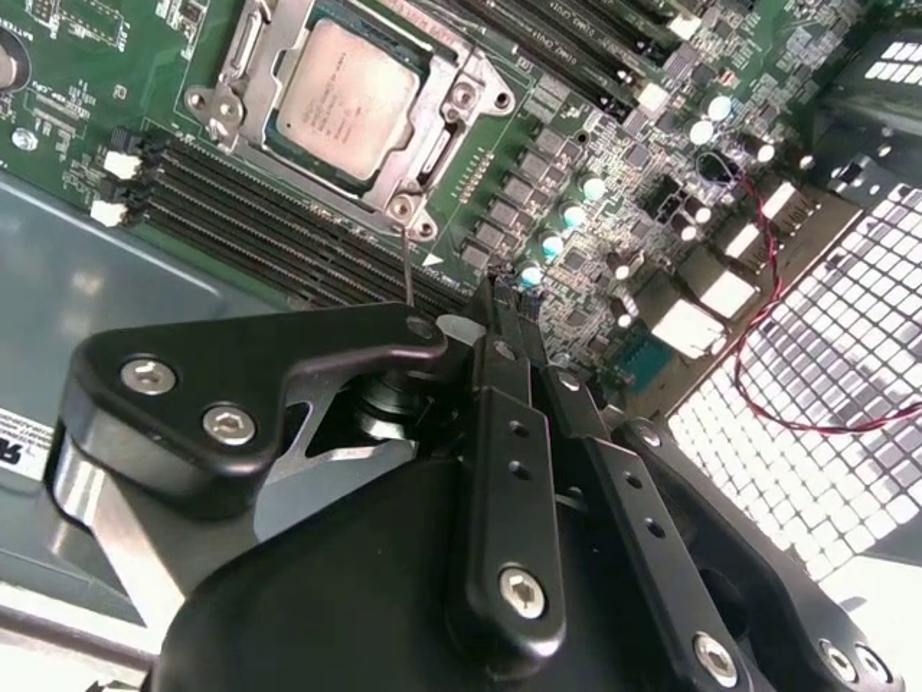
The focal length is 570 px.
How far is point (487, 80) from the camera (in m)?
0.198
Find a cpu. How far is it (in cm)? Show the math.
Pixel: (343, 98)
Endpoints: (314, 157), (378, 48)
Size in the image = sqrt((378 - 314)**2 + (157 - 48)**2) = 126 px
Real size ~ 4.3 cm
Distance from the camera = focal length * real size / size in the image = 570 * 4.3 / 126 = 19.5 cm
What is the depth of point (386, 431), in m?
0.113
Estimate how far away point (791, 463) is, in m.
0.166
